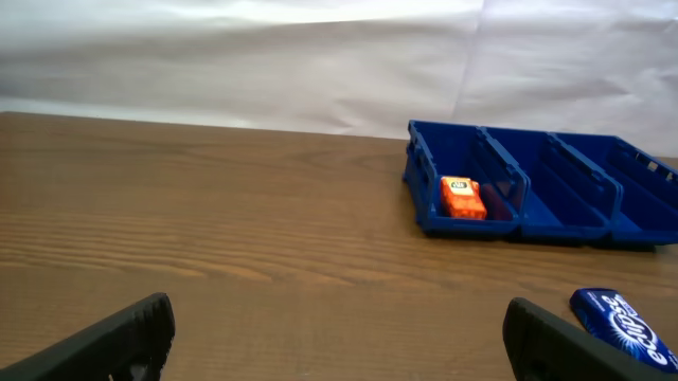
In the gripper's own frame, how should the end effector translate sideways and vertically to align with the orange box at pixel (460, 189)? It's 12.8cm to the right and 9.8cm down in the gripper's frame.
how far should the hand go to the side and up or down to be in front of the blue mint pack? You'd go 21.9cm to the right and 14.3cm down.
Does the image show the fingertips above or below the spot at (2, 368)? The fingertips appear above the spot at (2, 368) in the image.
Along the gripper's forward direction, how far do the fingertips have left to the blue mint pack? Estimated 14.5cm.
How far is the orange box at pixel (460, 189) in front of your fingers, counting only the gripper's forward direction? 28.7cm or so.
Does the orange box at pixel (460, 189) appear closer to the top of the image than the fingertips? Yes.
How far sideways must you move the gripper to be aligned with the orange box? Approximately 12.8cm to the right.
